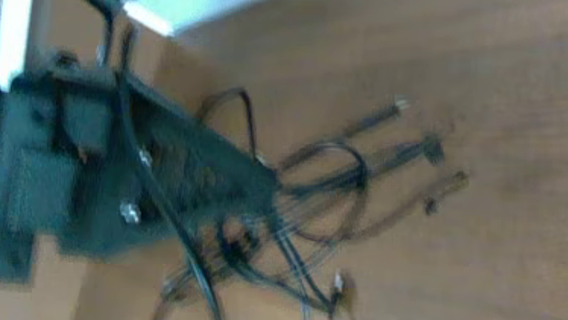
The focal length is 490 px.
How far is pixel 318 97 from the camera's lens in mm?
589

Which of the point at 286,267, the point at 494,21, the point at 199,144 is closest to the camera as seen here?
the point at 199,144

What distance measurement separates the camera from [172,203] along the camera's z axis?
194 mm

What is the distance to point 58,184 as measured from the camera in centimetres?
15.5

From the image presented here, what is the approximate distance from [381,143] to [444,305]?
0.570 ft

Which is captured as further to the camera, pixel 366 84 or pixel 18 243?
pixel 366 84

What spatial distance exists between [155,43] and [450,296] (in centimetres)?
79.5

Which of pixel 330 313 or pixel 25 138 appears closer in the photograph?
pixel 25 138

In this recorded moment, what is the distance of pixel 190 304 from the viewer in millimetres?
637

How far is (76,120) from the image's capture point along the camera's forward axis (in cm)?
15.3

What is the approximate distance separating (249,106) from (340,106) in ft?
0.590

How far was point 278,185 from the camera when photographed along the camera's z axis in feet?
0.713

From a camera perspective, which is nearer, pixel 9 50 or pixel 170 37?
pixel 9 50

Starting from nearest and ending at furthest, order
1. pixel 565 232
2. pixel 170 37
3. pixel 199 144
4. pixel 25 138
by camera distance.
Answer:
pixel 25 138, pixel 199 144, pixel 565 232, pixel 170 37

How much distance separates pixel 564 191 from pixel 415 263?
12.9cm

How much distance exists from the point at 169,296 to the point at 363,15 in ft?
1.455

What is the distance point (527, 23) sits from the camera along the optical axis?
1.372 feet

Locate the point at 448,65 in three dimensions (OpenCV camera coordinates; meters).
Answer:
(0.154, -0.087, 0.463)

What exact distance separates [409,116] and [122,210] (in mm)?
353

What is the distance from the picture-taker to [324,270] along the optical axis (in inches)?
19.15

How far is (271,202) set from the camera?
0.708 feet

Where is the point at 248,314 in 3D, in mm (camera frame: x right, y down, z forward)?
(-40, 175, 546)

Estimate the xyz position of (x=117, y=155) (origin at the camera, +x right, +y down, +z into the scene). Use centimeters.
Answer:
(-5.7, -0.1, 17.2)
